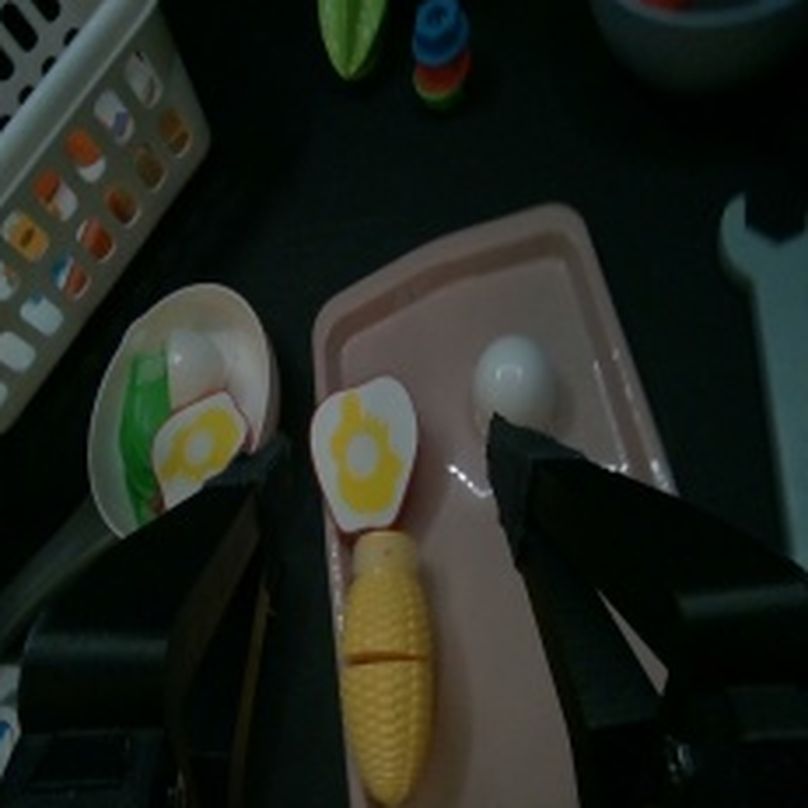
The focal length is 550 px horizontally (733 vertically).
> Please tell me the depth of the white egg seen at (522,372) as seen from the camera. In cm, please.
24.2 cm
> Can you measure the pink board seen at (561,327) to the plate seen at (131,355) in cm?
24.6 cm
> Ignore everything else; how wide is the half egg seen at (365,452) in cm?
4.9 cm
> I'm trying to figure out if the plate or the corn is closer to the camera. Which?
The corn
